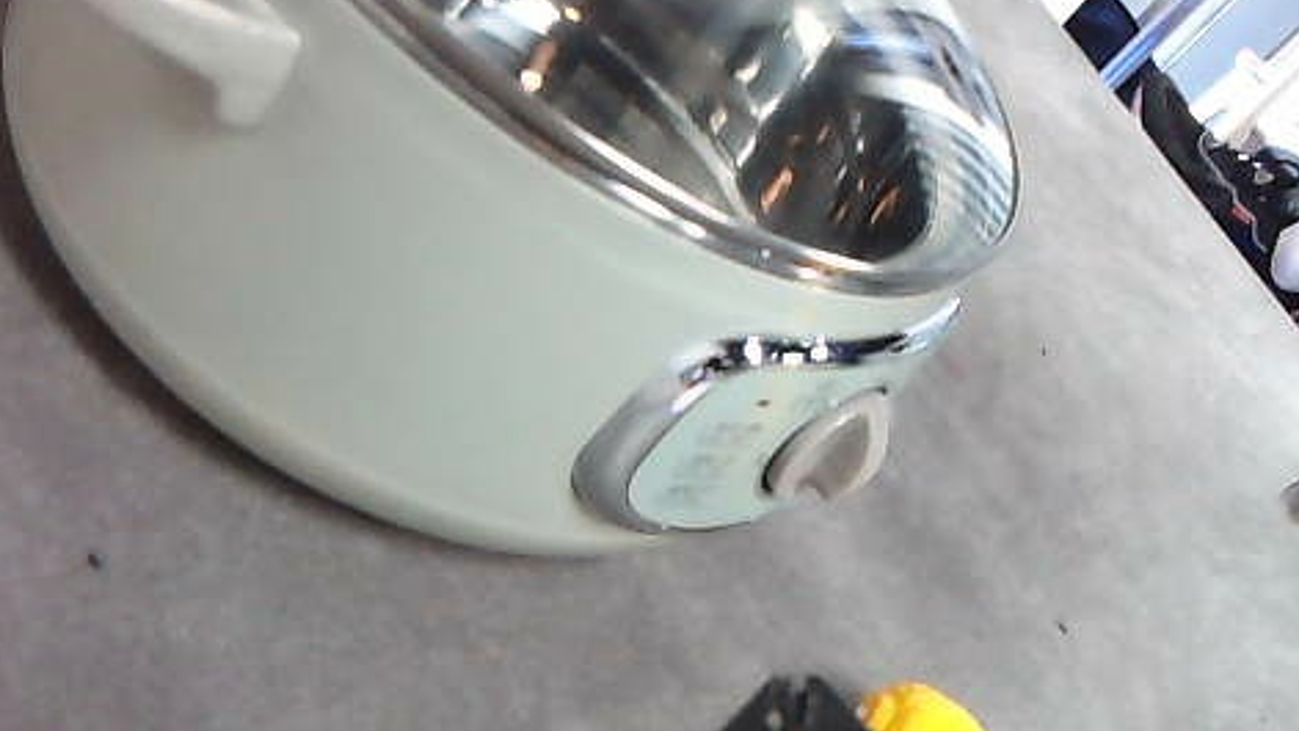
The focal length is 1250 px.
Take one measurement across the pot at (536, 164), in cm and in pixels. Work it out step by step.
True span ≈ 25.6 cm
Edge pixels: (26, 177), (1016, 177)
Span in pixels = 1016 − 26 = 990 px
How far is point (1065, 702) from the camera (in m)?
0.476
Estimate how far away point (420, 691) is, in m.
0.308
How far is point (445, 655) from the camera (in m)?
0.317
